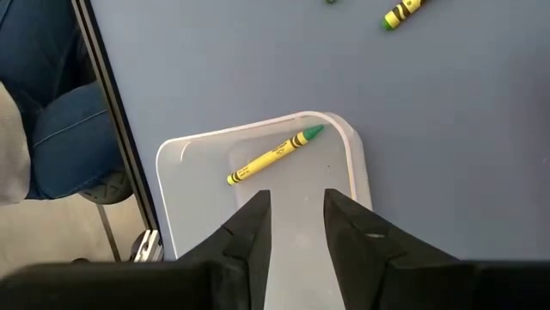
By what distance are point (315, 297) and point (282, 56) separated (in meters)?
0.182

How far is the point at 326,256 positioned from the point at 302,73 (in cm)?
13.2

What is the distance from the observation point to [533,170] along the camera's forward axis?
0.143 meters

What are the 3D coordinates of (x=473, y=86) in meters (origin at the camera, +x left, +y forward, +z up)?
(-0.106, 0.147, 0.036)

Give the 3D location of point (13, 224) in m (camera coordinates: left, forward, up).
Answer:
(1.774, 1.900, -0.470)

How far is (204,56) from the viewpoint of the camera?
224mm

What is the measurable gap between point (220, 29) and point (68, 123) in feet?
1.614

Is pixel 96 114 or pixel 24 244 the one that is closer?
pixel 96 114

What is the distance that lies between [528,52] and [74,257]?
81.83 inches

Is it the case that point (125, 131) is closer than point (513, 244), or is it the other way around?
point (513, 244)

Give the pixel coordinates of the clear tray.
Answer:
[173, 172]

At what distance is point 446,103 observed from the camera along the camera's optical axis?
15.5cm

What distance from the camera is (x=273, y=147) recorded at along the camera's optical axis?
21.1cm

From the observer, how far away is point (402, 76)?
16.2 cm

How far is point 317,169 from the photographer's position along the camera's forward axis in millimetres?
198

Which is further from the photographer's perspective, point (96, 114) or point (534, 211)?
point (96, 114)

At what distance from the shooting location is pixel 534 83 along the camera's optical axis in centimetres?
13.6

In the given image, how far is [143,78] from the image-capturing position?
264 mm
